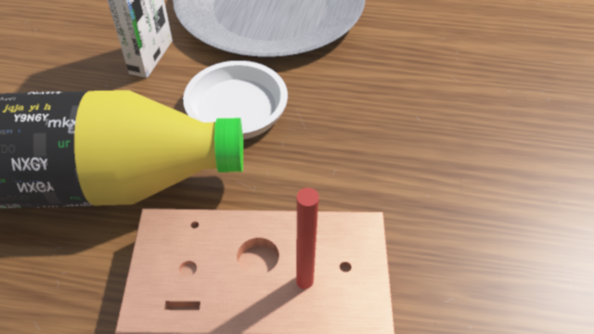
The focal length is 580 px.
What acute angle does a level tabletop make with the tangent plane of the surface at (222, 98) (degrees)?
0 degrees
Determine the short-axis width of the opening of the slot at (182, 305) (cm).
0.5 centimeters
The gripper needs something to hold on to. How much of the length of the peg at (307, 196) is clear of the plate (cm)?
6.8 centimeters
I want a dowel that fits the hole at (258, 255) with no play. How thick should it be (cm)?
2.1 centimeters
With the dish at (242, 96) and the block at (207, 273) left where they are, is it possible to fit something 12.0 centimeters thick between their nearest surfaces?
no
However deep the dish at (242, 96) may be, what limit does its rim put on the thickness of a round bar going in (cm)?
5.8 centimeters
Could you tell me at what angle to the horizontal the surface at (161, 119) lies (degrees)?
25 degrees
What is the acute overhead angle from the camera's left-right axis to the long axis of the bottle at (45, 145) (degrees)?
2 degrees
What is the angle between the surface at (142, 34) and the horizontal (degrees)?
90 degrees
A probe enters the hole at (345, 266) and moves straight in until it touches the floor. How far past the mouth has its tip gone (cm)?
0.4 centimeters
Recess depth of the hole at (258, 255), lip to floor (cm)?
0.8 centimeters
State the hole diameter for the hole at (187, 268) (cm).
0.9 centimeters
